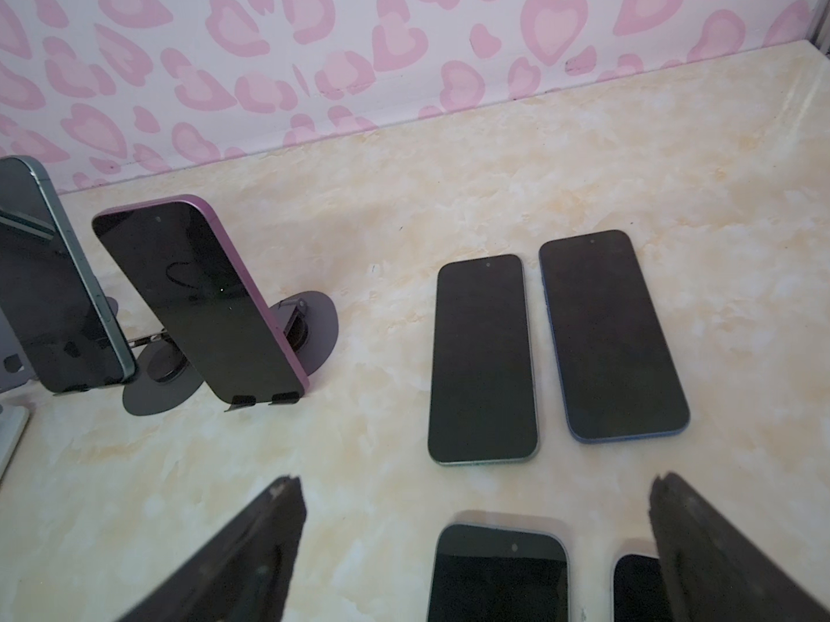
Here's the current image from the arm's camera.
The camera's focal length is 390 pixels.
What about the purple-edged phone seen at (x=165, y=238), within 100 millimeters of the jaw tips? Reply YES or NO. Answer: NO.
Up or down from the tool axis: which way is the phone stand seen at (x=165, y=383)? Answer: Down.
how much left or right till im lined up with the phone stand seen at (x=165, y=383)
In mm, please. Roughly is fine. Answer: Left: 255 millimeters.
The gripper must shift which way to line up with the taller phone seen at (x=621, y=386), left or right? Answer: Right.
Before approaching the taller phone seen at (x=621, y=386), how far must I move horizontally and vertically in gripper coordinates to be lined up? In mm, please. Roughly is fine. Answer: Right: 95 millimeters, down: 80 millimeters.
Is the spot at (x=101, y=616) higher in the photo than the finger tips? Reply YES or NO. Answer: NO.
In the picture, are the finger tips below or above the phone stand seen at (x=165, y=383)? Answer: Below.
